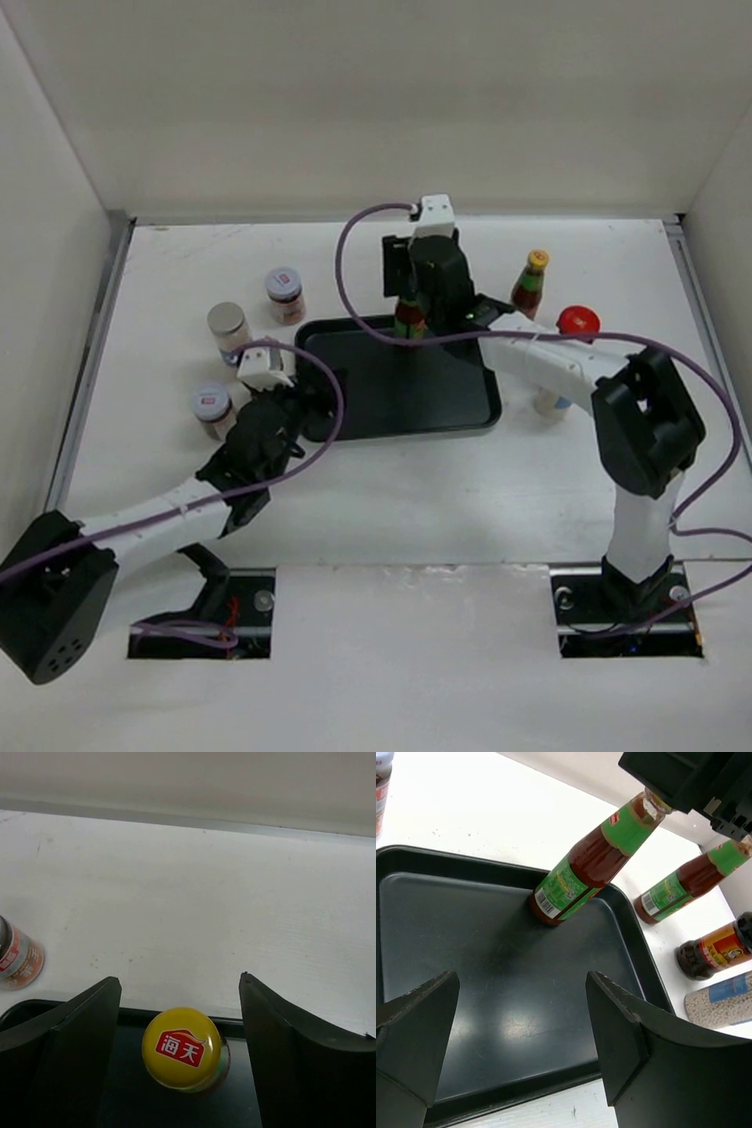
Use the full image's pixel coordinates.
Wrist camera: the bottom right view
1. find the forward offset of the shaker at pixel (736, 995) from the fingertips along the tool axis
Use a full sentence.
The axial distance from the jaws to the shaker at pixel (736, 995) is 110 millimeters.
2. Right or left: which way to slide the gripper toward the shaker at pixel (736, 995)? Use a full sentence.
The lateral correction needed for the shaker at pixel (736, 995) is to the right.
